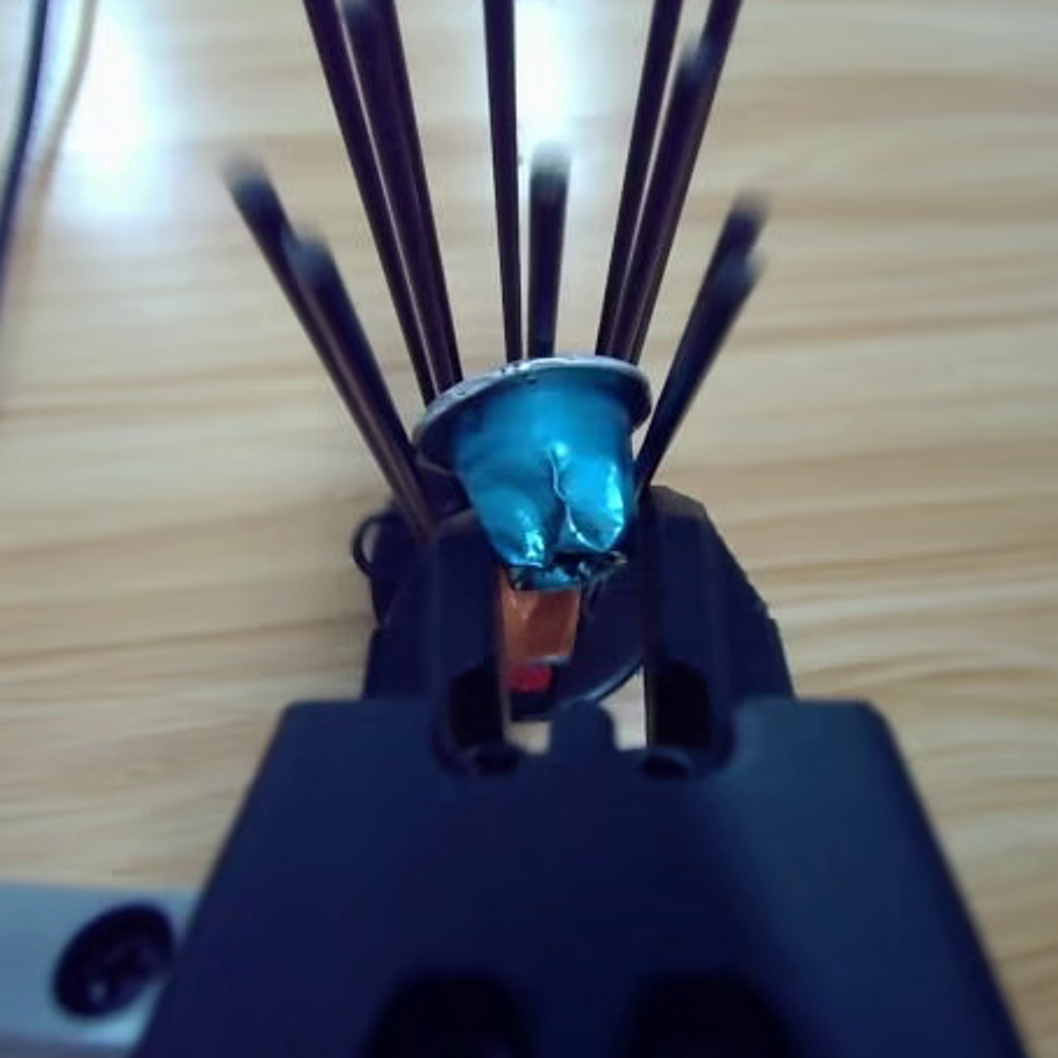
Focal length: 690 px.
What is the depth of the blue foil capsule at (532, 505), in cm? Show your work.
Physical size ≈ 3.4 cm
Opposite edges: (532, 361), (532, 587)
Size in the image = 587 - 361 = 226 px
Depth = focal length * physical size / size in the image = 690 * 3.4 / 226 = 10.4 cm
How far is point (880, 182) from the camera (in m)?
0.312
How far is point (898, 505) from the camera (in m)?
0.275
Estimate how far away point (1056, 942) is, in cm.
23.8
